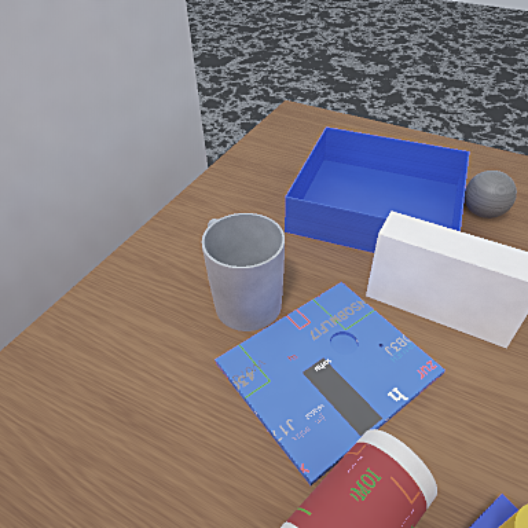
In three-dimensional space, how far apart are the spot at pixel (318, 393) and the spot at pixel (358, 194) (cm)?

35 centimetres

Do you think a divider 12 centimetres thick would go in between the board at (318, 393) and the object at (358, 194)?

No

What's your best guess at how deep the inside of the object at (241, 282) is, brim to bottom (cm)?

10 centimetres

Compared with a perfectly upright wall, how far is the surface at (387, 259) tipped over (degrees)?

0°

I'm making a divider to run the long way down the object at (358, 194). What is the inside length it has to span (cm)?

22 centimetres

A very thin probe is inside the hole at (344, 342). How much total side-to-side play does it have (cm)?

3 centimetres

